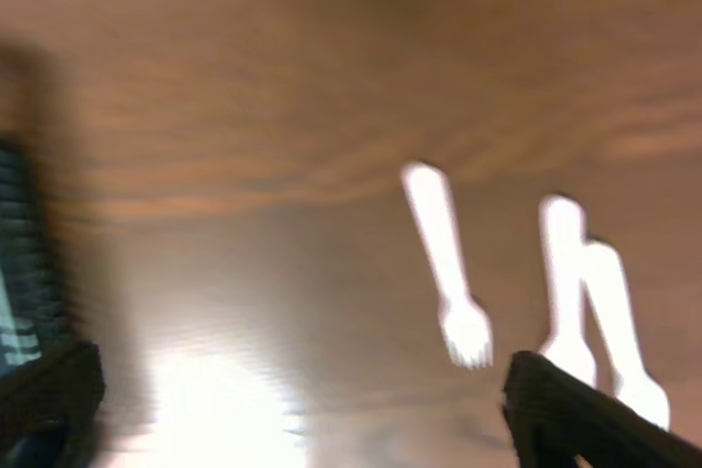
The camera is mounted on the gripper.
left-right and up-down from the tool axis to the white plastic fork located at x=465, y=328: right 12.7 cm; down 15.2 cm
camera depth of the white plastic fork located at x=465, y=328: 34.7 cm
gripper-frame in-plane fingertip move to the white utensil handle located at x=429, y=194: right 9.8 cm; down 5.7 cm
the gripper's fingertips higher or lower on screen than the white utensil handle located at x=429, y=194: lower
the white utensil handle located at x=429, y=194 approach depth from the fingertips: 25.0 cm
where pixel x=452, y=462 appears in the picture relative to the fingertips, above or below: below
